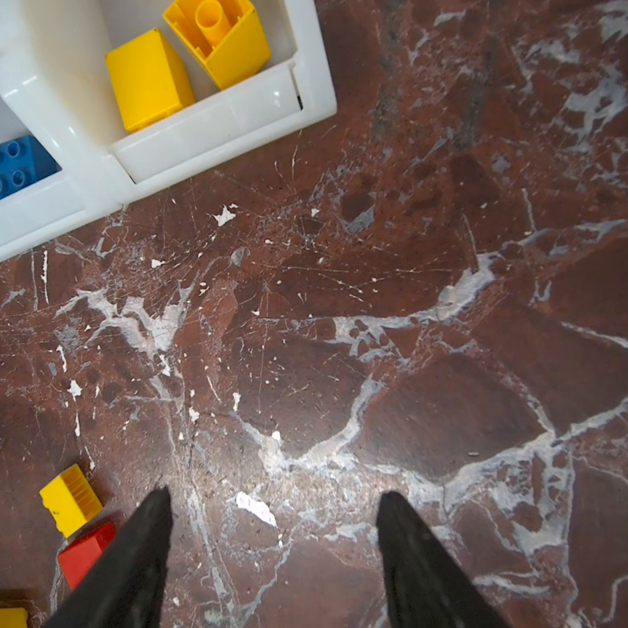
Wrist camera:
### Suppose the left side of the image were blacked out. Would the small yellow lego seen at column 68, row 498 be hidden?
yes

### Would pushing the blue brick seen at column 19, row 161 toward the gripper mean moving it rightward in the camera's view?
yes

### Does hugging the left side of the frame give less or more clearance from the blue brick seen at column 19, row 161 than hugging the right side?
less

### Suppose a camera move to centre the small yellow lego seen at column 68, row 498 is too large. Which side of centre will the small yellow lego seen at column 68, row 498 end up on, left or right?
right

### If a gradient fades the image to black at its bottom edge, which of the blue brick seen at column 19, row 161 or the small yellow lego seen at column 68, row 498 would be dimmed more?
the small yellow lego

